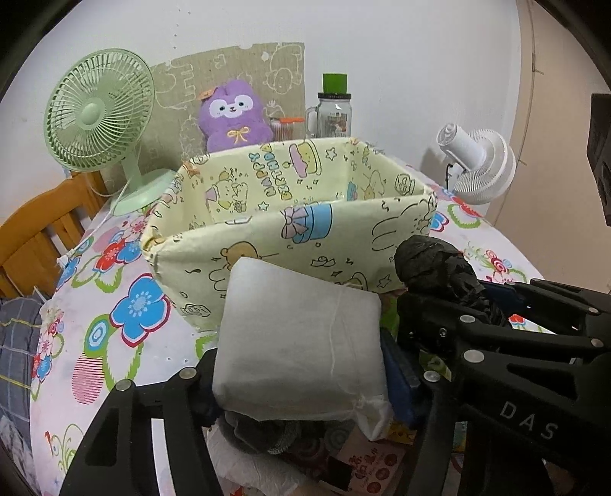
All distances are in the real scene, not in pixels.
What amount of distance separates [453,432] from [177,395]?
8.5 cm

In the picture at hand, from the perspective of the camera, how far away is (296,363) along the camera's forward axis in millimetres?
77

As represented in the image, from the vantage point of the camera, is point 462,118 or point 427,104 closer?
point 427,104

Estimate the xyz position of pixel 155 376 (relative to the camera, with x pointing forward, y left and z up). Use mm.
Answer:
(146, 124, -89)

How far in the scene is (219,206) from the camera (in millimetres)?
249

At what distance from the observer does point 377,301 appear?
0.388 ft

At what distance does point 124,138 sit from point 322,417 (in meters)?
0.431

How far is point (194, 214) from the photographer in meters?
0.201

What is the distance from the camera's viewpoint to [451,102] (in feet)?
1.846

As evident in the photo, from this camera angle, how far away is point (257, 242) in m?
0.120

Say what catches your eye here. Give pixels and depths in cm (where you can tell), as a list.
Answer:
- pale yellow cartoon-print fabric box (290, 228): 12.1 cm
- green lid (335, 84): 36.4 cm
- white fan (477, 168): 54.4 cm
- green fan (99, 114)
- white soft pack (301, 343): 8.4 cm
- purple plush (233, 114): 36.8 cm

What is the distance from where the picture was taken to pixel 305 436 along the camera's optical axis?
0.401ft

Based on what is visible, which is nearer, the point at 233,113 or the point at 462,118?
the point at 233,113

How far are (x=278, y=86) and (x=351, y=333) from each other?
1.889 feet

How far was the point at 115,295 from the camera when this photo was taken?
203 millimetres

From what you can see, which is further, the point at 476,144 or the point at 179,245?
the point at 476,144

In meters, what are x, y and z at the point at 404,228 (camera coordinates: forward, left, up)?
(0.144, -0.063, 0.025)

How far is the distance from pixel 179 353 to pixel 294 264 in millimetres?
123
